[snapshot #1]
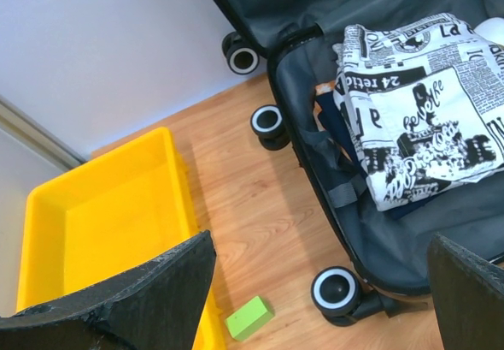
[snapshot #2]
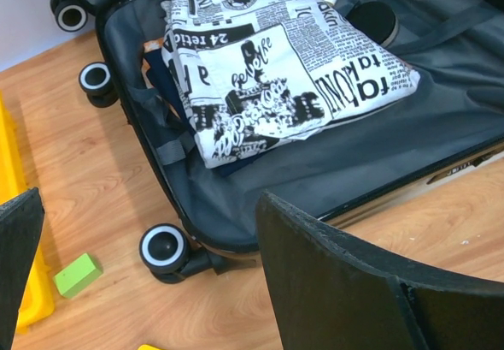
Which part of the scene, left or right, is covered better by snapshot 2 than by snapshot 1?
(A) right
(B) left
A
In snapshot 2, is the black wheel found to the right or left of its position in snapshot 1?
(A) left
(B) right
A
